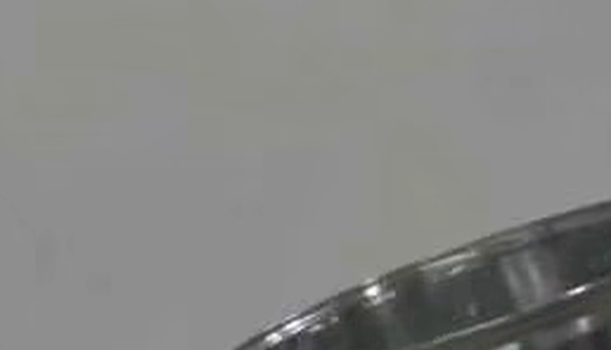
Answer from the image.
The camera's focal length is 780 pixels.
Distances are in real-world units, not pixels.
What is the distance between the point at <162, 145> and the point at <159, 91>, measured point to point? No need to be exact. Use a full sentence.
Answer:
Taking depth into account, the point at <162, 145> and the point at <159, 91> are 2 in apart.
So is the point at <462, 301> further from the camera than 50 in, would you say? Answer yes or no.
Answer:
no
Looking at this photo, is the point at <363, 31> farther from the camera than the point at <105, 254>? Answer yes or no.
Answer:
yes
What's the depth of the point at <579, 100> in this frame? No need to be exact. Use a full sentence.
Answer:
The point at <579, 100> is at a depth of 38 in.
